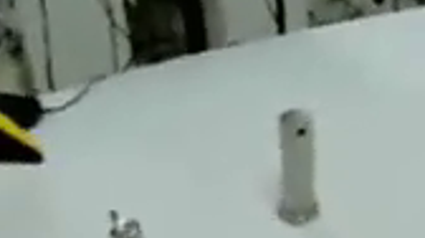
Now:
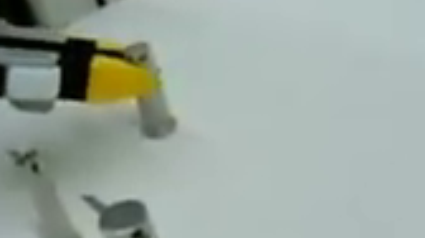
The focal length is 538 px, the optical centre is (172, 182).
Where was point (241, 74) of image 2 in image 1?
[407, 169]
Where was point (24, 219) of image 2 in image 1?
out of view
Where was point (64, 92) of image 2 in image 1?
moved
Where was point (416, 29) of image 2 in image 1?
out of view
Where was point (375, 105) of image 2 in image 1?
out of view
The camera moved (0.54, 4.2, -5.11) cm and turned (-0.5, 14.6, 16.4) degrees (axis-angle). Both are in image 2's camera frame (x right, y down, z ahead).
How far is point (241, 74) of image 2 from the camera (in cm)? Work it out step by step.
Same point in image 1: (407, 169)
Lens distortion: too large to triangulate
Depth ~ 42.3 cm
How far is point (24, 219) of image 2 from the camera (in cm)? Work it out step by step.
Same point in image 1: out of view, so can't triangulate
Depth ~ 33.3 cm
